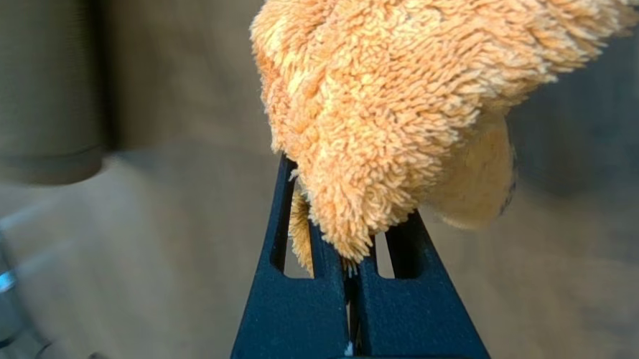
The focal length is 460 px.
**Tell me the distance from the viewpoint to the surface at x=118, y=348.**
830 mm.

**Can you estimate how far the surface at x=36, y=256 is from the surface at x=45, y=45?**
726 mm.

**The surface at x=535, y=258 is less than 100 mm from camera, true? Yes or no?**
No.

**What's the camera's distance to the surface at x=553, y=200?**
228 mm.

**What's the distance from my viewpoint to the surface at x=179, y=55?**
334 mm.

